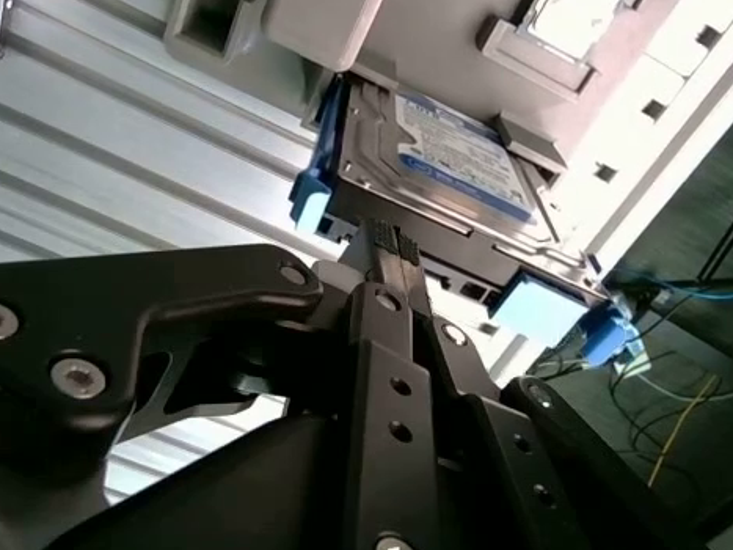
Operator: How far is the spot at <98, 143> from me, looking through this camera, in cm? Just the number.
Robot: 34.6
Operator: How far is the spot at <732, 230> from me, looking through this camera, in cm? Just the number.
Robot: 124.1
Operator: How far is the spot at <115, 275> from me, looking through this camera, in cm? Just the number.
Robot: 8.9
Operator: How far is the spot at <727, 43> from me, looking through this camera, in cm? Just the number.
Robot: 31.9
